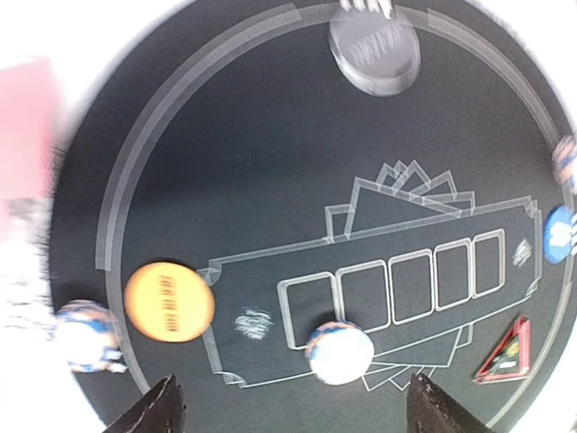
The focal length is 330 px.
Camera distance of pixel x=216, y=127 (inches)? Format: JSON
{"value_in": 7.2}

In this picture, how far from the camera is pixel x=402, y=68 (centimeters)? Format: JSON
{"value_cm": 19.2}

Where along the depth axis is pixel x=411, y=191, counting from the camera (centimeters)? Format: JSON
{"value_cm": 20.4}

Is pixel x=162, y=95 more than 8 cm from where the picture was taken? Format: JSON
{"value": true}

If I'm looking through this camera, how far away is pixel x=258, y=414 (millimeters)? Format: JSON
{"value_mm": 197}

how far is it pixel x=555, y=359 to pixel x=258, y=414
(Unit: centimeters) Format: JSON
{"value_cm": 31.2}

